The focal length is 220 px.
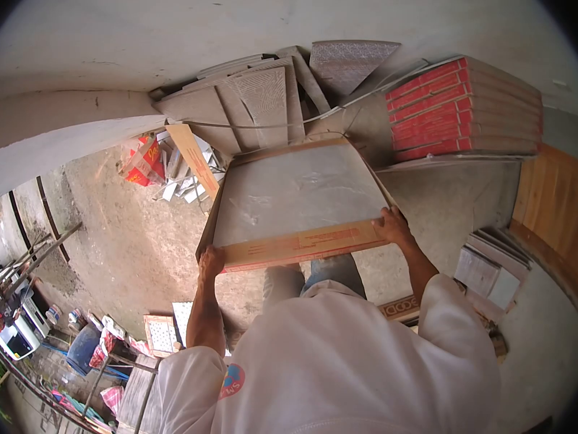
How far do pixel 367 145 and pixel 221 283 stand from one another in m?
1.338

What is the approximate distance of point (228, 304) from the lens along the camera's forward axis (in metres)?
1.613

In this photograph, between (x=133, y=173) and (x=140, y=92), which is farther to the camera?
(x=133, y=173)

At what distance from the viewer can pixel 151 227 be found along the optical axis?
1.330m

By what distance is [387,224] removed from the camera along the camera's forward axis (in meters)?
0.576

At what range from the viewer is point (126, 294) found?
174.4cm

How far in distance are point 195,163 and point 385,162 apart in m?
0.954

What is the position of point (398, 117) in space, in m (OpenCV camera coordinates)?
(0.540, -0.487, 0.919)

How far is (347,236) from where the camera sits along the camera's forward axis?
641 millimetres

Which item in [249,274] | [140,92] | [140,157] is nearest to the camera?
[140,92]

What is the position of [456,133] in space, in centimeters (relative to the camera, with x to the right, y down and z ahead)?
(55.1, -27.2, 53.9)

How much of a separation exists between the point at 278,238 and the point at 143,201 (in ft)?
3.610

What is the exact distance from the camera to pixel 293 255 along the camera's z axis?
2.114 feet

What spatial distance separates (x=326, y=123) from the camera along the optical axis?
1039mm

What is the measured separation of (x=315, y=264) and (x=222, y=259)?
0.267m

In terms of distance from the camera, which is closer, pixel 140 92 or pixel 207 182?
pixel 140 92

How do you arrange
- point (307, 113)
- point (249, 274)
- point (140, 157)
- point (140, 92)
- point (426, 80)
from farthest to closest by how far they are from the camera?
point (249, 274) > point (307, 113) > point (140, 157) > point (426, 80) > point (140, 92)

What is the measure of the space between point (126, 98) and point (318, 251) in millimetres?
656

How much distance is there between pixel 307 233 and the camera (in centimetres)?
67.5

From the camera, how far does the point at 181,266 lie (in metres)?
1.450

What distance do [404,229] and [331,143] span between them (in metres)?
0.636

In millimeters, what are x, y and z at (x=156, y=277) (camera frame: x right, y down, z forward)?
(-1077, 493, 1541)

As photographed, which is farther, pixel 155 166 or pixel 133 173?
pixel 155 166
